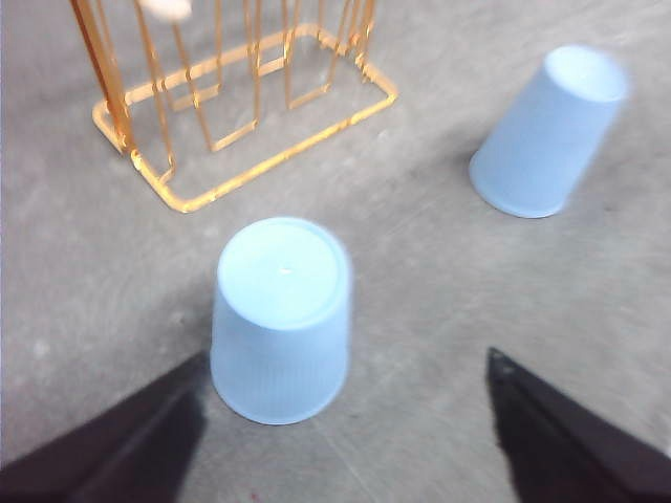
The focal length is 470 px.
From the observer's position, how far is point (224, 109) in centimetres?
40.8

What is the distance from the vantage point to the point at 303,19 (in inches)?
19.42

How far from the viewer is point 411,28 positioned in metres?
0.513

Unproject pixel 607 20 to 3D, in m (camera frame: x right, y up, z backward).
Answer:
(0.311, 0.277, -0.574)

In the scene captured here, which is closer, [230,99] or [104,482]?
[104,482]

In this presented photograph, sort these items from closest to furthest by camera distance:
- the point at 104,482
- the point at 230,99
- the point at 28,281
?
the point at 104,482 → the point at 28,281 → the point at 230,99

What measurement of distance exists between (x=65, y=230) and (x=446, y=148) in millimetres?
305

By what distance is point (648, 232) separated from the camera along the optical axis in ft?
1.307

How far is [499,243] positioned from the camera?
37.2cm

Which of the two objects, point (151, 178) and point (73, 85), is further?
point (73, 85)

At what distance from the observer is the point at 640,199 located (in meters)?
0.417

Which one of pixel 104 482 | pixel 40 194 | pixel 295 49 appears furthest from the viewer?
pixel 295 49

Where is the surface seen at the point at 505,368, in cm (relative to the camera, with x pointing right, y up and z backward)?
(3.8, -2.8, -11.5)

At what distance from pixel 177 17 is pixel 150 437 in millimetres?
221

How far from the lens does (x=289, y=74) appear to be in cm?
44.4

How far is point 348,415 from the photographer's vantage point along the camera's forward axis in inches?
11.29

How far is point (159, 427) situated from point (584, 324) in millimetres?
322

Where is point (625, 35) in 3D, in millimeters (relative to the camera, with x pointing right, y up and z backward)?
(324, 254, -560)

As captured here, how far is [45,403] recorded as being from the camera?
267 mm

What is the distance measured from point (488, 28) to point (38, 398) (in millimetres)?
536

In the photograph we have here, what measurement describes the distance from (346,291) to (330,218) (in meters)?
0.161

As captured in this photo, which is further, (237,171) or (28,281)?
(237,171)

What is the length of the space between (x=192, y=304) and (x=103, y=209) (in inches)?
4.02
